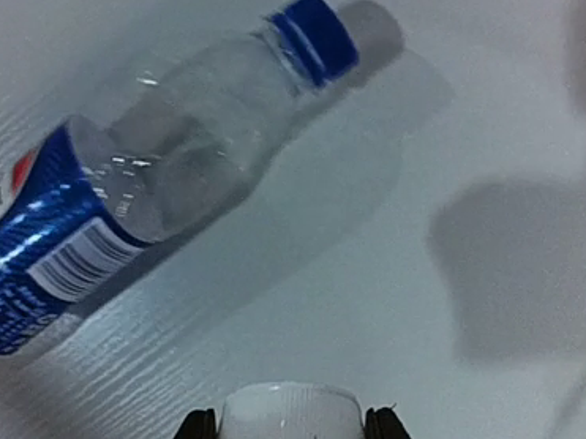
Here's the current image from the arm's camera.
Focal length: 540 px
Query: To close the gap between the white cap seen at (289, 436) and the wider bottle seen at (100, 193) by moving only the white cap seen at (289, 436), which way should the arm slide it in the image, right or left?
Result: left
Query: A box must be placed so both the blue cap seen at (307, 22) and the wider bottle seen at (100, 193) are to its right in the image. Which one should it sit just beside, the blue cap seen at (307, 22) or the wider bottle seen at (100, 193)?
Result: the wider bottle
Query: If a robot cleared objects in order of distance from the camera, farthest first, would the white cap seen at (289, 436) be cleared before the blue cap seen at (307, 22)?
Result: no
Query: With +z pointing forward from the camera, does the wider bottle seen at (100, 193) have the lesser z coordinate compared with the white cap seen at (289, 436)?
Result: no
